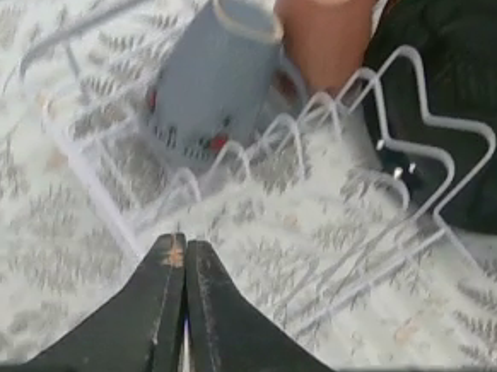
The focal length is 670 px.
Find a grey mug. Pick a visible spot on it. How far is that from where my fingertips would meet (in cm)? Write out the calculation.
Where the fingertips would meet: pixel (185, 254), depth ≈ 14.9 cm
Grey mug: pixel (214, 94), depth ≈ 37.7 cm
Ahead = object depth - fingertip depth = 37.7 - 14.9 = 22.8 cm
Right of the fingertips ≈ 1.4 cm
Down from the fingertips ≈ -6.2 cm
Distance = sqrt(ahead^2 + right^2 + down^2) = sqrt(22.8^2 + 1.4^2 + (-6.2)^2) = 23.7 cm
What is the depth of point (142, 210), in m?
0.446
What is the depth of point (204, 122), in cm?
38.6
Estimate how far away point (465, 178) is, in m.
0.384
